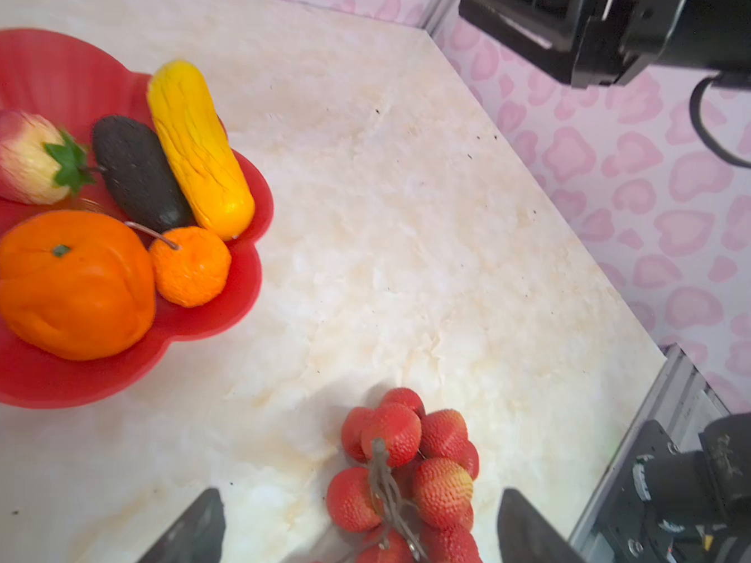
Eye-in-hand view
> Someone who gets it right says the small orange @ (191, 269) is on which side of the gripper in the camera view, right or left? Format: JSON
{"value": "left"}
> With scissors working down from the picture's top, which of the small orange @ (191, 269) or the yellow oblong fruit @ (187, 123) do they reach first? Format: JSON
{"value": "the yellow oblong fruit"}
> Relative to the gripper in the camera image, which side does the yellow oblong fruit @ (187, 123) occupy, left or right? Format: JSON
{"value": "left"}
